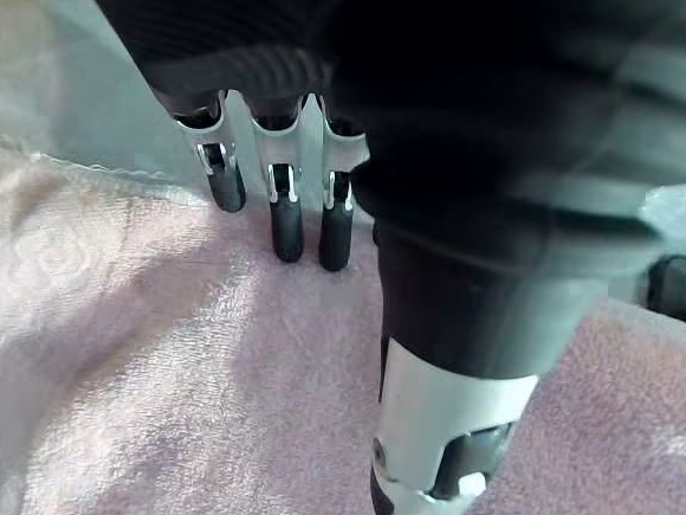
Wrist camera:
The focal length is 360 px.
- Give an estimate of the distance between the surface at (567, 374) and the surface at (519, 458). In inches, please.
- 1.2 inches
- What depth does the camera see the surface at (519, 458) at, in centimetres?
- 10.8 centimetres
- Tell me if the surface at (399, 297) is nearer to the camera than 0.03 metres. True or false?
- false
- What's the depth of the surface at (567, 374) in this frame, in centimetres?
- 11.4 centimetres
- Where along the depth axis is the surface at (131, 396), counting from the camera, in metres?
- 0.152 metres
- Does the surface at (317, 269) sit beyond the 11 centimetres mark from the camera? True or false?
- true
